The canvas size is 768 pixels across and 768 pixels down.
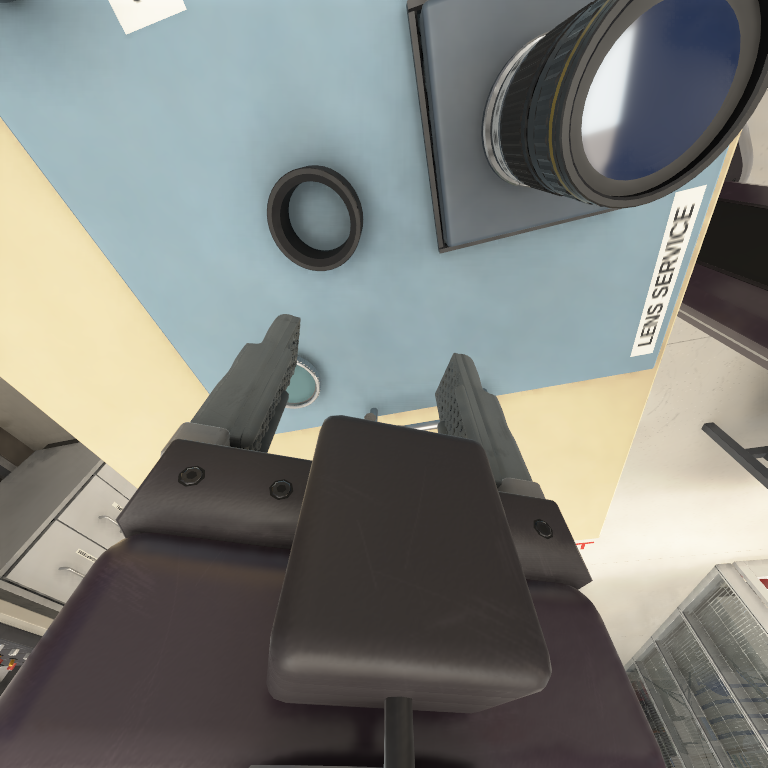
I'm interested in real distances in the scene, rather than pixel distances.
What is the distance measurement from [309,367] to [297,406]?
49 millimetres

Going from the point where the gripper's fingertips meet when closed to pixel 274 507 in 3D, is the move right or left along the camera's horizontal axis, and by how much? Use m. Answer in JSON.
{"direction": "left", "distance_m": 0.017}

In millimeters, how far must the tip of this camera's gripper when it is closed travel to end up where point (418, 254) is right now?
112

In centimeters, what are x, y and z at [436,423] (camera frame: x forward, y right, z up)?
(28.2, 4.7, -3.6)

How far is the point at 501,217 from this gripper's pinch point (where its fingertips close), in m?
0.126

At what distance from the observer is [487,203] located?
0.626ft

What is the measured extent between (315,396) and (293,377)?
0.027 m

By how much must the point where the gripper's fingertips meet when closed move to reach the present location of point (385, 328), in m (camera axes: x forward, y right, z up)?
(0.107, 0.007, 0.034)

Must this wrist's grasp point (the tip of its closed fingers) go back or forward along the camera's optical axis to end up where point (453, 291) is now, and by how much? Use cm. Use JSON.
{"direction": "forward", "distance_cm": 8.7}

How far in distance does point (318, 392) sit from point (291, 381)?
1.05 inches

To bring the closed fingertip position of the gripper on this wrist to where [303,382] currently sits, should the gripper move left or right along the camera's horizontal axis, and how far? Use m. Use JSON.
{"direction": "left", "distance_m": 0.070}

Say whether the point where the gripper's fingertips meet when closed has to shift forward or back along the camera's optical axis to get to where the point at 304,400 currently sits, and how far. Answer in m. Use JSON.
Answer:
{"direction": "forward", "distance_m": 0.146}

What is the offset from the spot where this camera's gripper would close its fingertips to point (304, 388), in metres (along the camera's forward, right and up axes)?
(0.137, -0.070, -0.017)

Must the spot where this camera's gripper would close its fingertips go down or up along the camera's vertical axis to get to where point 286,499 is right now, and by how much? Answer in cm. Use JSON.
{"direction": "down", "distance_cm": 3.6}

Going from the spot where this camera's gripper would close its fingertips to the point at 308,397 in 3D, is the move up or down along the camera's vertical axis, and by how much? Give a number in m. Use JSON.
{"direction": "down", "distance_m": 0.026}

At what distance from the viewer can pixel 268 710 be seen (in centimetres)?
4.1

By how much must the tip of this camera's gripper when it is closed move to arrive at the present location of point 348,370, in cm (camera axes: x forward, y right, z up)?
(13.4, -2.8, 0.0)

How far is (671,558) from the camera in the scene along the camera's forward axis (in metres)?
2.326

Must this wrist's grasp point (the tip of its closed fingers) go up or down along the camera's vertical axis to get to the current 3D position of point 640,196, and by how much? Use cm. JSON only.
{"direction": "up", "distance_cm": 5.2}

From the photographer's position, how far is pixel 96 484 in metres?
1.311
